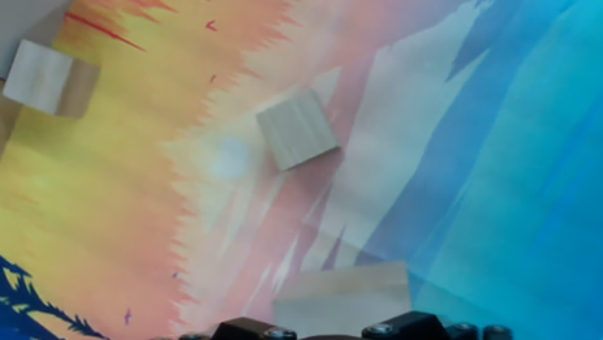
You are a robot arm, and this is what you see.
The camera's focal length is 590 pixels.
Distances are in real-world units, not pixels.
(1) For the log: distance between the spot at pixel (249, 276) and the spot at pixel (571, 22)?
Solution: around 21.0cm
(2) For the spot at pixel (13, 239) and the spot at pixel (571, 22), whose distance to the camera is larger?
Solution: the spot at pixel (13, 239)
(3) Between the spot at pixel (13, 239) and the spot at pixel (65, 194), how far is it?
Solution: around 3.9cm
